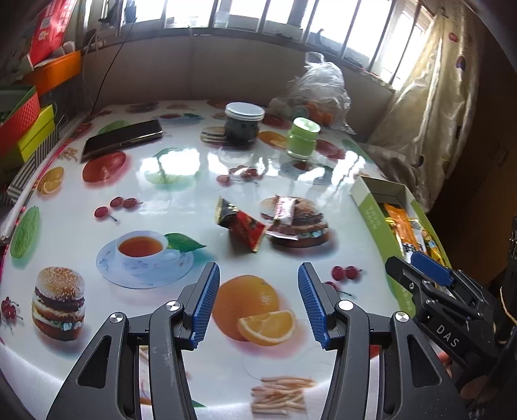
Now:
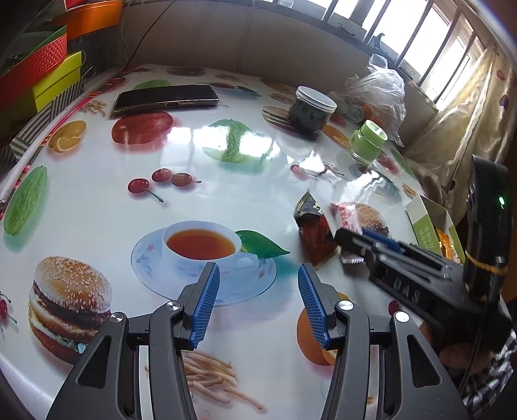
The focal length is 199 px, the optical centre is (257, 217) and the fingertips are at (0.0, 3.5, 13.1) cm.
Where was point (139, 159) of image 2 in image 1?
[102, 192]
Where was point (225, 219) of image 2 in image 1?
[157, 227]
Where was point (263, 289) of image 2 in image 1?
[183, 274]
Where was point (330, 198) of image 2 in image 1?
[255, 196]
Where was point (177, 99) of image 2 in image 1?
[129, 138]
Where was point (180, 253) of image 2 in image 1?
[127, 254]
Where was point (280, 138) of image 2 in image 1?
[211, 154]
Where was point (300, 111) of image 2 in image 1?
[233, 125]
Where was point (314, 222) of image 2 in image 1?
[235, 219]
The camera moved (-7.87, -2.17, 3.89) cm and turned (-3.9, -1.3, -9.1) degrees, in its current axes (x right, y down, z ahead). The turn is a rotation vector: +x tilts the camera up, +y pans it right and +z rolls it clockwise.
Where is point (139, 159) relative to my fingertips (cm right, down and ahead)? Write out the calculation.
Match in image 1: (102, 192)
Lens distortion: too large to triangulate
Depth ≈ 17.3 cm
Right of the camera ≈ -12.1 cm
Down from the camera ≈ -6.0 cm
Offset = (right, down, depth) − fingertips = (-12.1, -6.0, 17.3) − (0.0, 3.5, 13.1) = (-12.1, -9.5, 4.2) cm
Would the fingertips close on that exact spot? no
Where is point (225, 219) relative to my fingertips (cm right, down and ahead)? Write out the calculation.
Match in image 1: (157, 227)
Lens distortion: too large to triangulate
Depth ≈ 16.6 cm
Right of the camera = (x − centre x) × depth ÷ focal length = (225 − 257) × 16.6 ÷ 199 = -2.7 cm
Down from the camera = (y − centre y) × depth ÷ focal length = (219 − 217) × 16.6 ÷ 199 = 0.2 cm
Offset = (right, down, depth) − fingertips = (-2.7, 0.2, 16.6) − (0.0, 3.5, 13.1) = (-2.7, -3.3, 3.5) cm
Would the fingertips close on that exact spot? no
